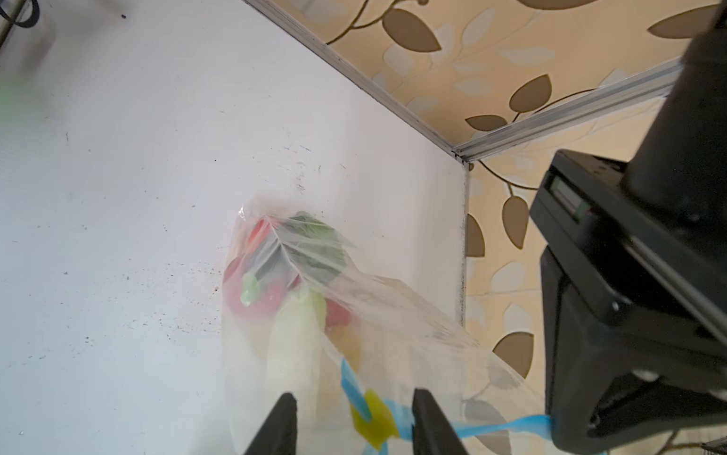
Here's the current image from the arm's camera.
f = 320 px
I want to know how far the surface at (269, 15) is from the camera. (in centimeters)

45.7 centimetres.

how far between the surface at (670, 168) and the surface at (526, 31)
(in centimeters)

52.5 centimetres.

Tell me the distance between the camera and the surface at (13, 44). (in centimeters)

26.7 centimetres.

